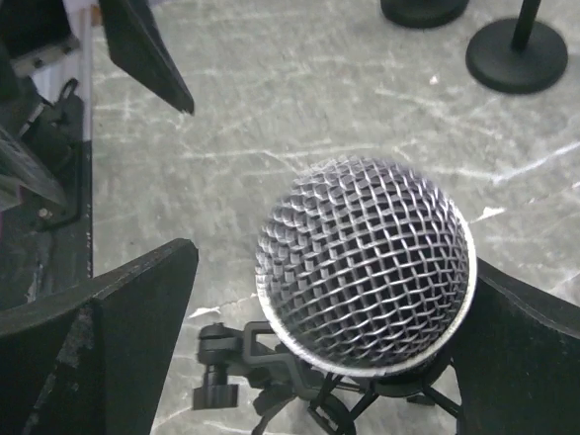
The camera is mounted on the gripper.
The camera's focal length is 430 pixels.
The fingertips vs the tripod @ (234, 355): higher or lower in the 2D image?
Higher.
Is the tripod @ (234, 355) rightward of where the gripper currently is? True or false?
False.
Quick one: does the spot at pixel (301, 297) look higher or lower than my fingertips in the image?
Lower.
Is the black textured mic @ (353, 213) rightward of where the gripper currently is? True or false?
True.
